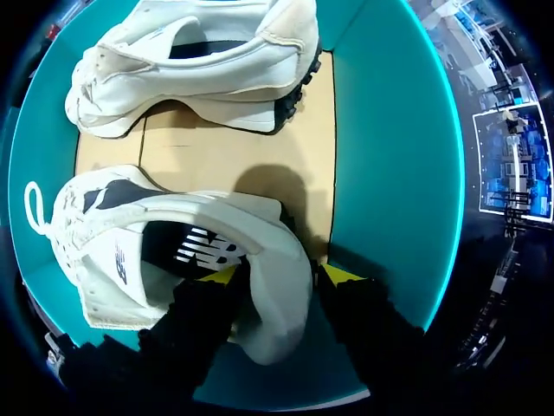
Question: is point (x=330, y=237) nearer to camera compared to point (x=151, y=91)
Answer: no

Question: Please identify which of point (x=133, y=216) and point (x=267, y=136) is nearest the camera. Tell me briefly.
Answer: Between point (x=133, y=216) and point (x=267, y=136), the one that comes first in depth is point (x=133, y=216).

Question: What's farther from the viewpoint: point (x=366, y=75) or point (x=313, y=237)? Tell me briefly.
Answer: Of the pair point (x=366, y=75) and point (x=313, y=237), the one farther out is point (x=313, y=237).

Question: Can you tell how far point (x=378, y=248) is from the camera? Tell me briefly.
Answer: Measured from the camera, point (x=378, y=248) is 10.8 cm away.

